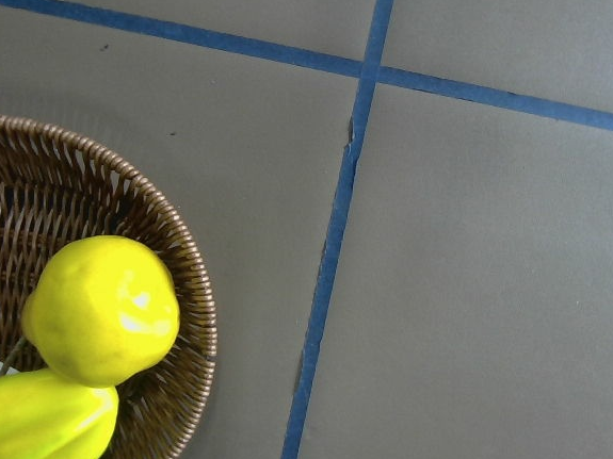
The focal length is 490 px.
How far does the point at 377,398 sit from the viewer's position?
1.031 feet

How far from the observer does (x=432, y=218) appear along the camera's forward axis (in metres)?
0.305

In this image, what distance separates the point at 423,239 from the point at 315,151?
87 millimetres

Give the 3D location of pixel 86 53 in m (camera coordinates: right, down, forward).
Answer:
(-0.132, -0.106, 0.298)

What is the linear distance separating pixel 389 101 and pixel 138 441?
251 mm

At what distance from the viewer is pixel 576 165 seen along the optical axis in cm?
30.2

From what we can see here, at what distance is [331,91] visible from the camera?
0.299m

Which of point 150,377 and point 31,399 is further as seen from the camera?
point 150,377

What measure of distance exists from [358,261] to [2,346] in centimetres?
22.4

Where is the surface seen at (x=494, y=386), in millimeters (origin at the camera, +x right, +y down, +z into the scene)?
(120, 100, 314)

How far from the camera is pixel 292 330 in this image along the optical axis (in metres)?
0.311

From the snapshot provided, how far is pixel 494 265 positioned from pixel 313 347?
0.124 metres

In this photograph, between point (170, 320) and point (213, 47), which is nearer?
point (170, 320)

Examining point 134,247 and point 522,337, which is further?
point 522,337

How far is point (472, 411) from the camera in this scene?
315 millimetres

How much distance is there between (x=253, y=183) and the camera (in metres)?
0.304

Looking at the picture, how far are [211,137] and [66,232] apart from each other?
0.341 feet

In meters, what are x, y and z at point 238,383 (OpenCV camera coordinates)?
(-0.043, 0.098, 0.313)

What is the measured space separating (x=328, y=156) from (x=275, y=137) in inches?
1.35

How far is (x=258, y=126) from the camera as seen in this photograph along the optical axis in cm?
30.1

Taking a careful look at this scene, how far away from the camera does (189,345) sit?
0.275 m
